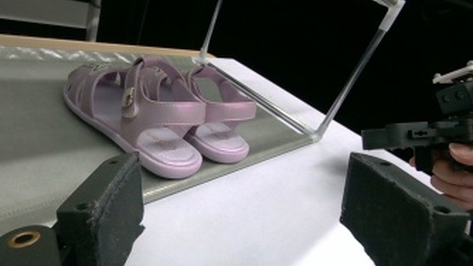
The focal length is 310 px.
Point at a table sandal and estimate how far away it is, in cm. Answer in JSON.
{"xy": [145, 122], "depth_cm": 23.3}
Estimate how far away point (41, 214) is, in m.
0.187
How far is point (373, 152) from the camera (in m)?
0.491
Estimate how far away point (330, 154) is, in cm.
41.9
